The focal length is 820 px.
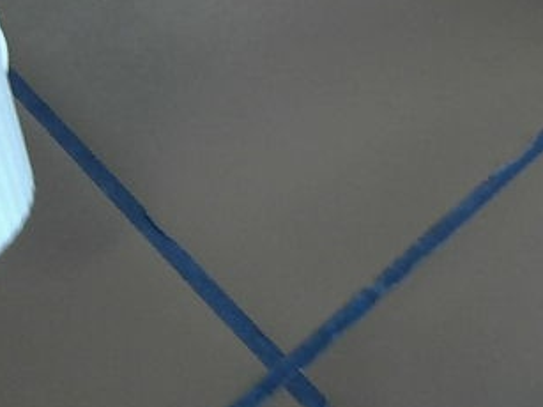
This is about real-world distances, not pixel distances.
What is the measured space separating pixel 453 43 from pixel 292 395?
242 millimetres

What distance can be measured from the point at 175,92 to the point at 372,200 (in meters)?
0.13

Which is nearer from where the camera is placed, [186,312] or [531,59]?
[186,312]

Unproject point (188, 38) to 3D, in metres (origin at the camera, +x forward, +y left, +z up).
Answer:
(0.491, 0.050, 0.100)

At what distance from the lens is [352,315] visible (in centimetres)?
38.6

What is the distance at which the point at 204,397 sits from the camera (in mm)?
365

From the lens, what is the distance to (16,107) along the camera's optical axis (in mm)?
462

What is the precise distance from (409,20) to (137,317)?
0.818 ft

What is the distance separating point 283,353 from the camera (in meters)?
0.38

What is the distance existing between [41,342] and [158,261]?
0.06 metres

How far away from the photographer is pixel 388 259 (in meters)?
0.40

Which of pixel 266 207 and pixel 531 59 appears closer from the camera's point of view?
pixel 266 207

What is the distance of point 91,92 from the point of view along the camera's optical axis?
18.36 inches

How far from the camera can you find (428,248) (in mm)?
407

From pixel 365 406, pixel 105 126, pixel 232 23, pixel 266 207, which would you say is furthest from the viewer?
pixel 232 23

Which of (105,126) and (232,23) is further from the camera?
(232,23)

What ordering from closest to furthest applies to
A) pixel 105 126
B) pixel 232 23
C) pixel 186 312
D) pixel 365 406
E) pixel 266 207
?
pixel 365 406, pixel 186 312, pixel 266 207, pixel 105 126, pixel 232 23

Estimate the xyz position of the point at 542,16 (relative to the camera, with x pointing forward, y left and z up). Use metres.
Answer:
(0.501, -0.171, 0.118)

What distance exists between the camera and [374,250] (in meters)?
0.41

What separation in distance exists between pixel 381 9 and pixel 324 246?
17.8 centimetres

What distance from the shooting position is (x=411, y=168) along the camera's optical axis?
43.5 centimetres

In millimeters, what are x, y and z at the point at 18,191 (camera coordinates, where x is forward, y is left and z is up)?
(281, 85, 4)

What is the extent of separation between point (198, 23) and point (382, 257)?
0.634ft
